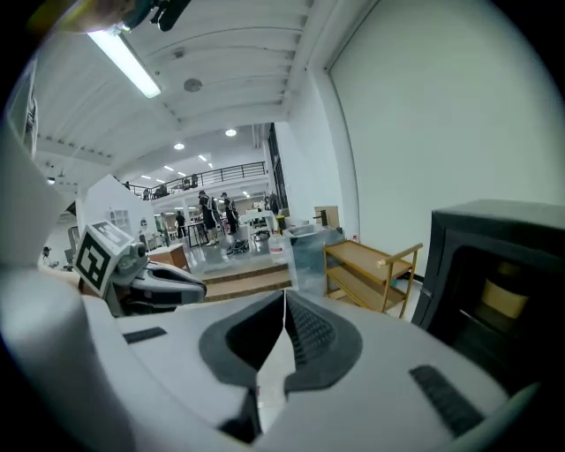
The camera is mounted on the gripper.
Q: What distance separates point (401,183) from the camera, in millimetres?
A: 733 millimetres
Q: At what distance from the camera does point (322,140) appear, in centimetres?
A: 128 centimetres
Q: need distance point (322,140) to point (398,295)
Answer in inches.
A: 61 inches
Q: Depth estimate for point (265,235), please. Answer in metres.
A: 4.12 metres
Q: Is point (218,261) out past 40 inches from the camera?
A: yep
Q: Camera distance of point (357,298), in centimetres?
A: 76 centimetres
